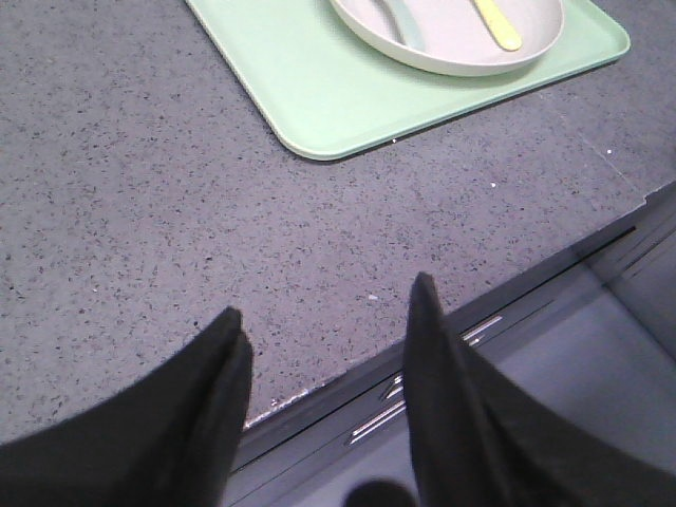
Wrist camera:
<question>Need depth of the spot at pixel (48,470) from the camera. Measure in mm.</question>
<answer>approximately 61 millimetres</answer>
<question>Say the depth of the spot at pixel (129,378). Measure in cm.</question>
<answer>approximately 26.6 centimetres</answer>
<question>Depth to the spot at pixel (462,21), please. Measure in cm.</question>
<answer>approximately 48.6 centimetres</answer>
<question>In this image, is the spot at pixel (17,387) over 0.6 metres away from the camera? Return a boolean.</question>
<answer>false</answer>
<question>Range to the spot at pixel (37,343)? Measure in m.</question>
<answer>approximately 0.268 metres</answer>
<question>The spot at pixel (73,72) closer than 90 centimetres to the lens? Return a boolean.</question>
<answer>true</answer>
